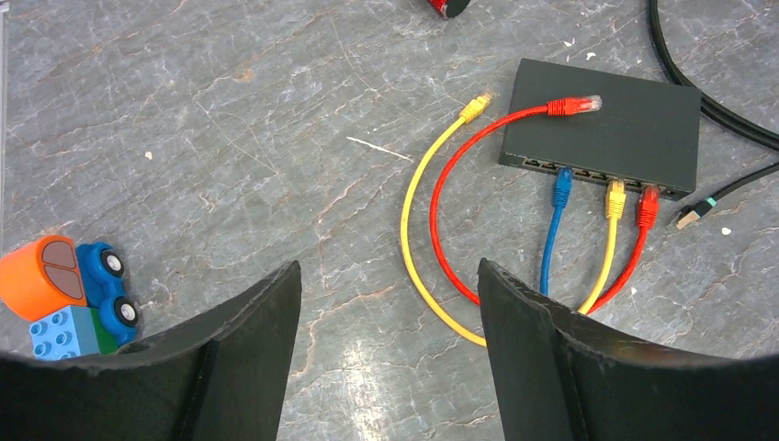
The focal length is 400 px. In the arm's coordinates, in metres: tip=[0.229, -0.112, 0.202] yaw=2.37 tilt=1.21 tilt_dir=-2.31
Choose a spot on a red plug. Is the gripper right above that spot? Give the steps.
Red plug: at (569, 106)
Spot straight below the gripper: (411, 318)
Offset right in the image ≈ 0.138 m
Offset up in the image ≈ 0.169 m
Image right, in the arm's axes = (cos(yaw), sin(yaw)) = (cos(2.37), sin(2.37)) = (-0.717, 0.697)
Image up, in the arm's axes = (-sin(yaw), cos(yaw)) = (-0.697, -0.717)
Move = offset right · image right + offset up · image up = 0.138 · (-0.717, 0.697) + 0.169 · (-0.697, -0.717) = (-0.217, -0.025) m
Target = tip + move = (0.229, -0.112) + (-0.217, -0.025) = (0.012, -0.137) m
Distance to move = √((-0.217)² + (-0.025)²) = 0.218 m
Lined up (within 0.02 m)? 0.218 ≥ 0.02, so no
